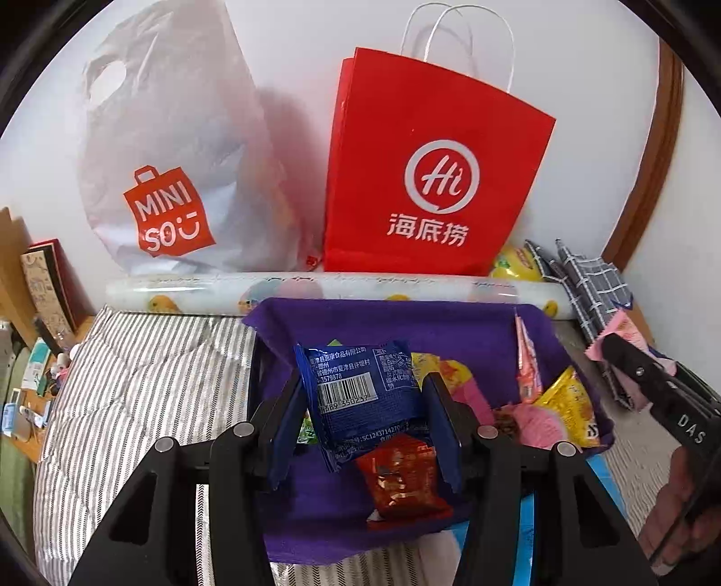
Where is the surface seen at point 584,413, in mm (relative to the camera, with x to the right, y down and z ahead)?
(200, 98, 181)

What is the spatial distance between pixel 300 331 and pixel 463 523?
0.212 m

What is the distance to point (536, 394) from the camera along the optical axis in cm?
23.4

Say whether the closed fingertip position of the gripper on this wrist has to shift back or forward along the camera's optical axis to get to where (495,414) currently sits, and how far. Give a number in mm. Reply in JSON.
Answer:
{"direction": "forward", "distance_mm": 63}

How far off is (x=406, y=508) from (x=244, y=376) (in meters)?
0.171

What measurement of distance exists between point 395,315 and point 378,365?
17.5 cm

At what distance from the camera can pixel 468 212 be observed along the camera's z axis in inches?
11.50

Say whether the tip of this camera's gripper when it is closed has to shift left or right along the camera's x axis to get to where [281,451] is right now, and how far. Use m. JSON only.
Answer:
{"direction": "left", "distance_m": 0.026}

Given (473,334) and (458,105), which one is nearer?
(458,105)

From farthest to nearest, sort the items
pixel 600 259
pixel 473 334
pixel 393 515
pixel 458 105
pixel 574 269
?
pixel 600 259 → pixel 574 269 → pixel 473 334 → pixel 458 105 → pixel 393 515

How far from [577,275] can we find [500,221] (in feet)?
0.565

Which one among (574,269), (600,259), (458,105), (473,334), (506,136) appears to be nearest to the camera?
(458,105)

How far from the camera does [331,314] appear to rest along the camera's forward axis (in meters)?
0.266

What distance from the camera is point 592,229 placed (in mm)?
463

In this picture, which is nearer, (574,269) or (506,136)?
(506,136)

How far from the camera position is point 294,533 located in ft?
0.391

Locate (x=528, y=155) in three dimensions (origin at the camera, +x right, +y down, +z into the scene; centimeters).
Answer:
(18.4, -17.1, 24.0)

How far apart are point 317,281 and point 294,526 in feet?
0.692

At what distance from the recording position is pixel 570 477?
5.0cm

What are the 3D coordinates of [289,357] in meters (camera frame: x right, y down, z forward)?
(-0.065, 0.042, 0.224)

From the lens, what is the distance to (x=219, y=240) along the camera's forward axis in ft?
0.769

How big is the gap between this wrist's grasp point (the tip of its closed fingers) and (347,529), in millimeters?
104

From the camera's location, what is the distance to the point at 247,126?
0.189 metres

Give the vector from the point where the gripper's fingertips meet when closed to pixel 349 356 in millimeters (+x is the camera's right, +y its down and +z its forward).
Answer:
(-7, -14, -19)

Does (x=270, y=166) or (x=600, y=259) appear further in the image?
(x=600, y=259)

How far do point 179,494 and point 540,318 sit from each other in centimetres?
38.5

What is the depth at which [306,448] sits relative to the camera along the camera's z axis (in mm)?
181
